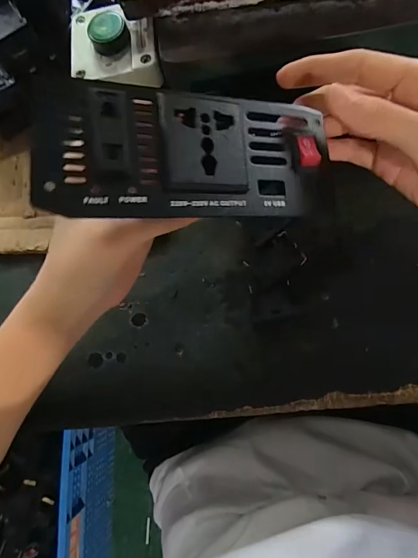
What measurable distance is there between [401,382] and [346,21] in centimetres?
24.9

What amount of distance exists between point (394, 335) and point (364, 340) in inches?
0.82

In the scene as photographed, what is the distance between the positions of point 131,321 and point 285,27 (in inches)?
9.29

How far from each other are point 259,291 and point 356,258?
78 millimetres

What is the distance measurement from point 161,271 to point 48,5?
0.224m

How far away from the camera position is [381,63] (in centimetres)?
18.2

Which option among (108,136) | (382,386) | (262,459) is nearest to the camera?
(108,136)

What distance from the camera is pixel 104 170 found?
146 millimetres

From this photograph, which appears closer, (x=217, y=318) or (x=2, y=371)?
(x=2, y=371)

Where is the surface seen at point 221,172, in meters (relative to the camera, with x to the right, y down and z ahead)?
(0.006, -0.049, 0.165)

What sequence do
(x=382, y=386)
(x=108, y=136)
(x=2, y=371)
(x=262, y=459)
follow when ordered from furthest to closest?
(x=262, y=459) > (x=382, y=386) > (x=2, y=371) > (x=108, y=136)

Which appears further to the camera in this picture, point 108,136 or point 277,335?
point 277,335

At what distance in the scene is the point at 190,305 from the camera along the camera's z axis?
10.95 inches

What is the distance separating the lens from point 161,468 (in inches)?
16.35

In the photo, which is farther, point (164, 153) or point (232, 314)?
point (232, 314)

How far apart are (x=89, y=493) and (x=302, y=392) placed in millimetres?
728

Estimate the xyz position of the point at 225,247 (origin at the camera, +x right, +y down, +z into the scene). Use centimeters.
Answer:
(1.3, -2.5, 28.4)

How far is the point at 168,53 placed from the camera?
0.838 feet

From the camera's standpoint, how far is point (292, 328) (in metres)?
0.261

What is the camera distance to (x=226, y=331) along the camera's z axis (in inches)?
10.59

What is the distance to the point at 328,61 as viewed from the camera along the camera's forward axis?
0.190 meters

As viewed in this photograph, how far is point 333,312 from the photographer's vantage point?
26.4 cm

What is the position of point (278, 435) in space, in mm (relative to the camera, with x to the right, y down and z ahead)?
(68, 153, 353)
